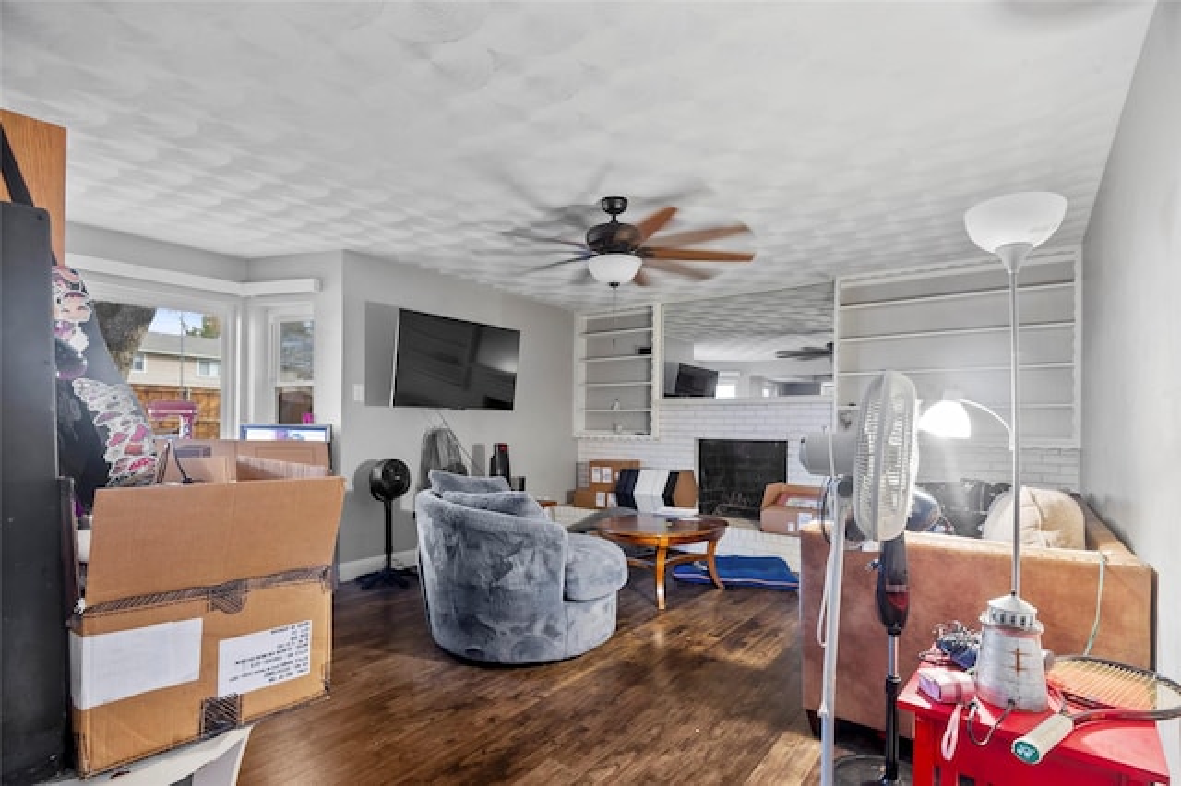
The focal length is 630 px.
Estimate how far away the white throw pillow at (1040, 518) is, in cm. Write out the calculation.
Edge pixels: (987, 512), (1086, 524)
Real span ≈ 36.4 cm
Span in pixels = √((1086 - 987)² + (524 - 512)²) = 100 px
Distance from the camera = focal length × real span / span in pixels = 630 × 36.4 / 100 = 229.3 cm
